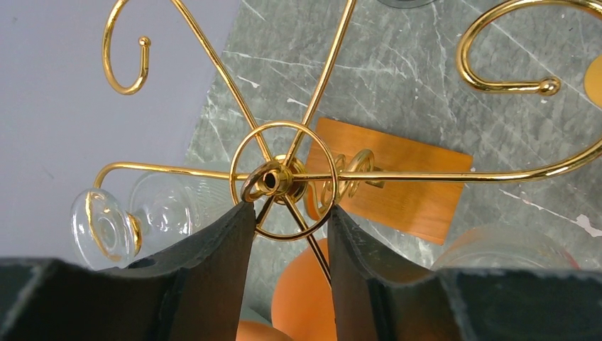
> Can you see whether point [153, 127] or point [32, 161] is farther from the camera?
Point [153, 127].
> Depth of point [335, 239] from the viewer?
~106mm.
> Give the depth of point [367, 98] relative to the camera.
~447mm.
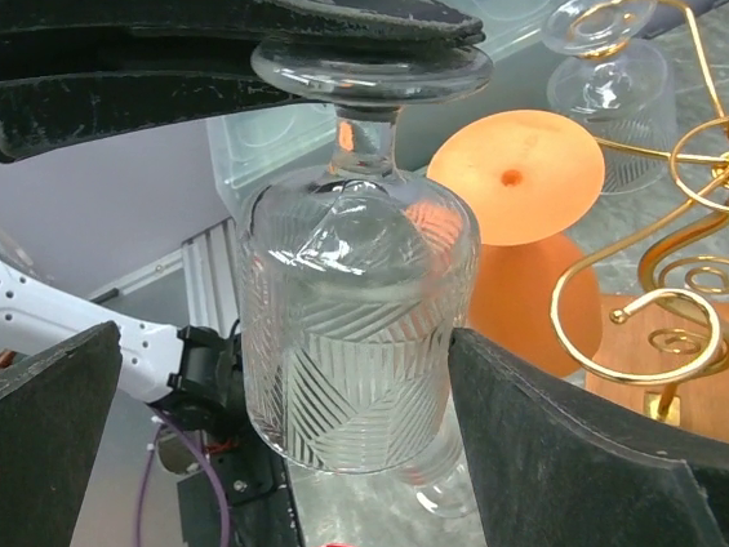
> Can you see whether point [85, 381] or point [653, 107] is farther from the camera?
Point [653, 107].
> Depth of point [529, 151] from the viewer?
~263mm.
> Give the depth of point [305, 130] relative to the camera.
~538mm.
